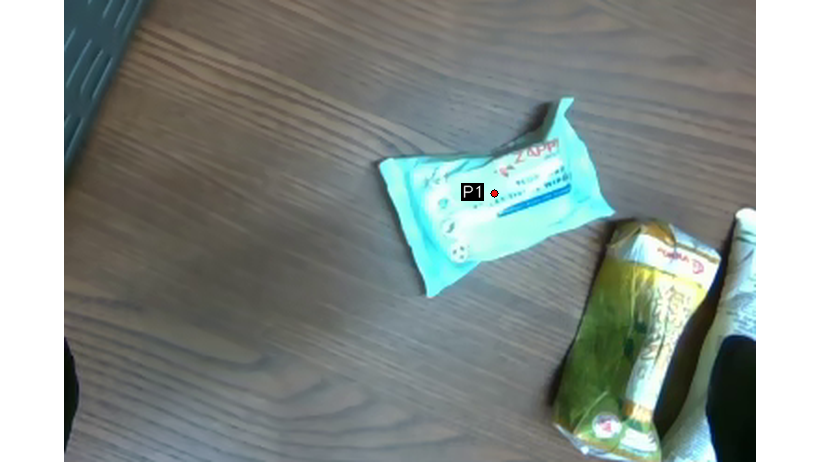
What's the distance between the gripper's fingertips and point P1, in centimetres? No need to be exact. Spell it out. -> Twenty-six centimetres
